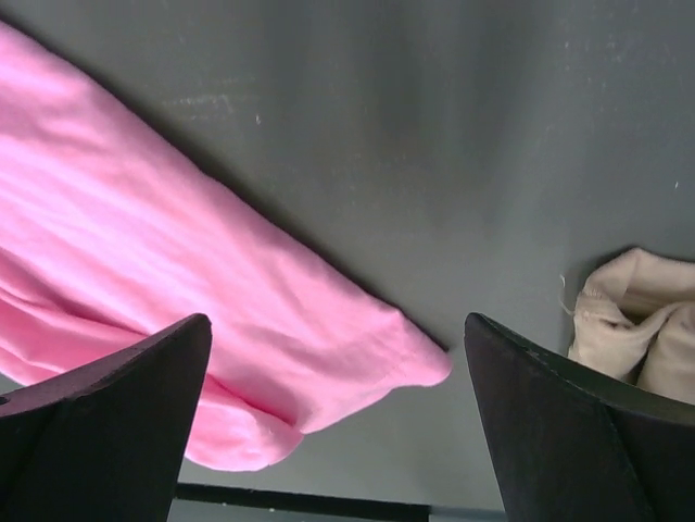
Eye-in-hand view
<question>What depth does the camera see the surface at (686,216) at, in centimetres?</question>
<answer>15.3 centimetres</answer>
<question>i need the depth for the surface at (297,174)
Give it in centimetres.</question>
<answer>17.0 centimetres</answer>
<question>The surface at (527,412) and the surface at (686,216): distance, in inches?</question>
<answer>4.3 inches</answer>
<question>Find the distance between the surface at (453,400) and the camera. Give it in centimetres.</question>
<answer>24.8 centimetres</answer>
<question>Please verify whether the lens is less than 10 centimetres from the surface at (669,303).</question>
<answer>no</answer>
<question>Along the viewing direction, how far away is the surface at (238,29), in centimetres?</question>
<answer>13.9 centimetres</answer>
